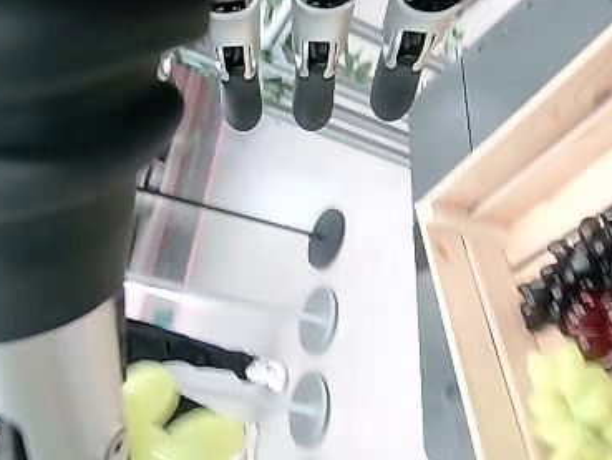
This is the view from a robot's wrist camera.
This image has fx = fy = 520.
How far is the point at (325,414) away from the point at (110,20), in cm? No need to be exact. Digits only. 187
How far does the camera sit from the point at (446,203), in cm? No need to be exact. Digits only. 54
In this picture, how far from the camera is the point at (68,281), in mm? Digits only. 67
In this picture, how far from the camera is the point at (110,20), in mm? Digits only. 50
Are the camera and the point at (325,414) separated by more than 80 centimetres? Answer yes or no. yes
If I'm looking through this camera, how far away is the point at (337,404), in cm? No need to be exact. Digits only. 176
